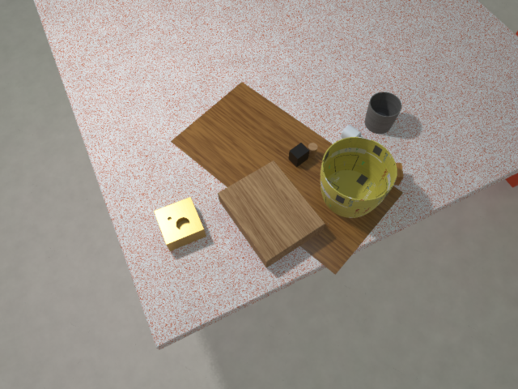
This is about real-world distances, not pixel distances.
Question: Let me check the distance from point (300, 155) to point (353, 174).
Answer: about 12.5cm

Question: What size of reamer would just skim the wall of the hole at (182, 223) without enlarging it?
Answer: about 2.8cm

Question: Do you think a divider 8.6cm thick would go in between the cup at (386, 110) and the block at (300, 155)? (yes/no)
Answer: yes

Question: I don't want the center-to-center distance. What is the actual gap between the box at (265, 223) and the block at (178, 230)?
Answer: about 5.3cm

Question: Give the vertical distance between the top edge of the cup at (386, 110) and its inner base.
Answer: about 6.4cm

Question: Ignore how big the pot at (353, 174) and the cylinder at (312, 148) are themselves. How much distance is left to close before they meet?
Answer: about 4.9cm

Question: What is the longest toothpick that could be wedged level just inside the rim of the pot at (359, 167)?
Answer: about 13.9cm

